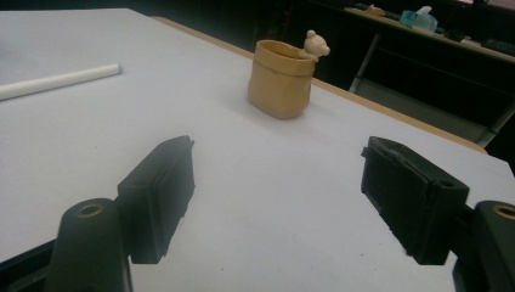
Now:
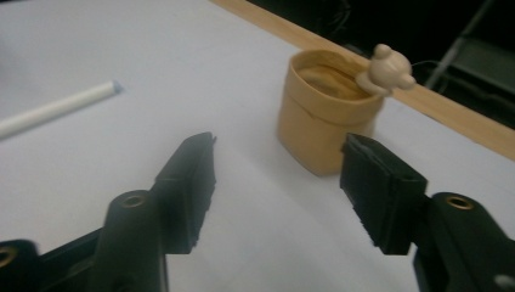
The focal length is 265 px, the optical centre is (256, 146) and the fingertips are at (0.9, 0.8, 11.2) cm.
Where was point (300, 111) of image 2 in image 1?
[267, 72]
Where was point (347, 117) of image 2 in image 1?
[296, 70]
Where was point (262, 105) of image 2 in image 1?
[233, 86]
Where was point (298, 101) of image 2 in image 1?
[265, 65]
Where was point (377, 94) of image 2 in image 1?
[310, 58]
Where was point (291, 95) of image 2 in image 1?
[260, 63]
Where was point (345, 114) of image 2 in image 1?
[295, 68]
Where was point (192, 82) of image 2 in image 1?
[178, 71]
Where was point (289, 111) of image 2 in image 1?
[259, 74]
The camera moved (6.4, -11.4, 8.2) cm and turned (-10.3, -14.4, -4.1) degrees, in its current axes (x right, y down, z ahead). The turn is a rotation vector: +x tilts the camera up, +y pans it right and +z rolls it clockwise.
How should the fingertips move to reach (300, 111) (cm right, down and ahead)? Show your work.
In image 1: (267, 72)
Lens distortion: small
Without the rotation = (267, 72) rotated by (10.3, 14.4, 4.1) degrees = (347, 16)
Parallax in y = 16 − 111 = -95 px
Pixels from centre = 16 − 146 = -130 px
Depth = (focal length × move down − pixels from centre × move ahead) ÷ parallax = (265 × (-11.4) − (-130) × 8.2) ÷ (-95) = (-3021 − (-1066)) ÷ (-95) = -1955 ÷ (-95) = 20.6 cm
Right of the camera = (x − centre x) × depth ÷ focal length = (300 − 256) × 20.6 ÷ 265 = 3.4 cm
Down from the camera = (y − centre y) × depth ÷ focal length = (111 − 146) × 20.6 ÷ 265 = -2.7 cm
From the fingertips = (right, down, depth) − fingertips = (3.4, -2.7, 20.6) − (0.9, 0.8, 11.2) = (2.5, -3.5, 9.4) cm
Between the fingers? no
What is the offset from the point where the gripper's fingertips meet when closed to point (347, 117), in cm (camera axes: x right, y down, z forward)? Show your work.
In image 1: (296, 70)
Lens distortion: small
Without the rotation = (296, 70) rotated by (10.3, 14.4, 4.1) degrees = (383, 12)
Parallax in y = 12 − 117 = -105 px
Pixels from centre = 12 − 146 = -134 px
Depth = (focal length × move down − pixels from centre × move ahead) ÷ parallax = (265 × (-11.4) − (-134) × 8.2) ÷ (-105) = (-3021 − (-1098.8)) ÷ (-105) = -1922.2 ÷ (-105) = 18.3 cm
Right of the camera = (x − centre x) × depth ÷ focal length = (347 − 256) × 18.3 ÷ 265 = 6.3 cm
Down from the camera = (y − centre y) × depth ÷ focal length = (117 − 146) × 18.3 ÷ 265 = -2.0 cm
From the fingertips = (right, down, depth) − fingertips = (6.3, -2.0, 18.3) − (0.9, 0.8, 11.2) = (5.4, -2.8, 7.1) cm
Between the fingers? no
